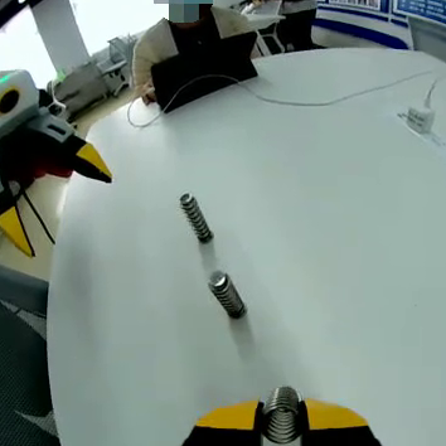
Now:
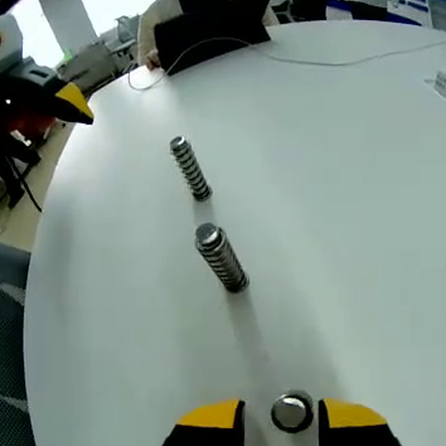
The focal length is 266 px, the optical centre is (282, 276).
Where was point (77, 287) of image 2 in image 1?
[97, 315]
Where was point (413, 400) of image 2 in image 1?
[381, 399]
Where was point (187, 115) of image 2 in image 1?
[184, 154]
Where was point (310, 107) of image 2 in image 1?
[294, 152]
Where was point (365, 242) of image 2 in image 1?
[340, 276]
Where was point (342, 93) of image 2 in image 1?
[322, 136]
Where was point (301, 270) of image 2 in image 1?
[288, 300]
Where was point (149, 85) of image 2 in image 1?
[147, 122]
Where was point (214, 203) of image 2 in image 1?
[215, 243]
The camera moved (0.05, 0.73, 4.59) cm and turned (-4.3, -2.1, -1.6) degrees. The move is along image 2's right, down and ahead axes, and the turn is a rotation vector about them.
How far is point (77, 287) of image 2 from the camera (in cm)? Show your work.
Same point in image 1: (97, 315)
Lens distortion: too large to triangulate
Estimated depth ≈ 18.1 cm
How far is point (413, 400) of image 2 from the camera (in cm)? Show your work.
Same point in image 1: (381, 399)
Lens distortion: too large to triangulate
Estimated depth ≈ 12.8 cm
